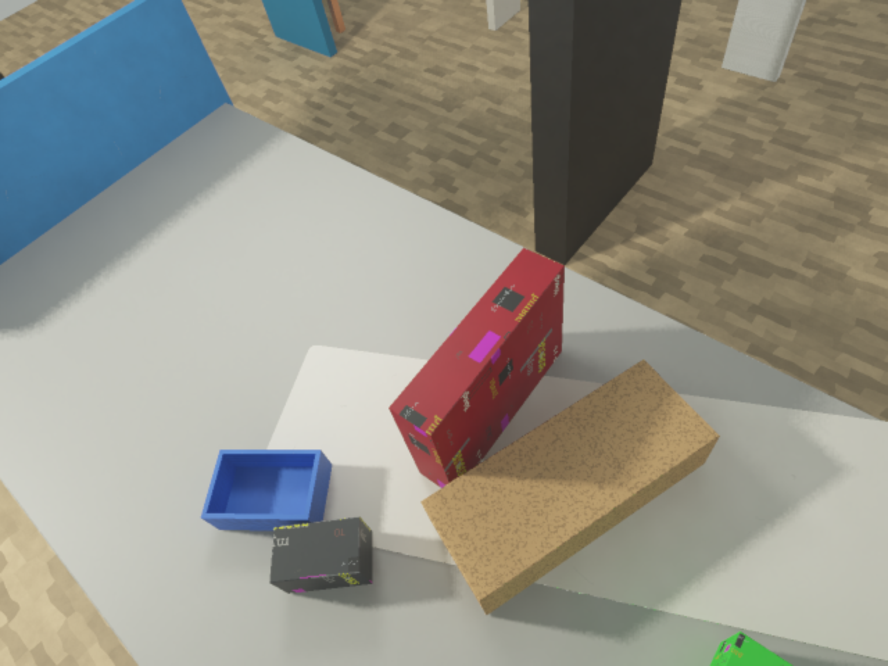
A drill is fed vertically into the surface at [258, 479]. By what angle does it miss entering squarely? Around 0°.
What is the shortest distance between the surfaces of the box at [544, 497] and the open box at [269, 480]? Around 114 mm.
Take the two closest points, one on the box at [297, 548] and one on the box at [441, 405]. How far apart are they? Around 75 mm.
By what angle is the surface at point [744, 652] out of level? Around 0°.
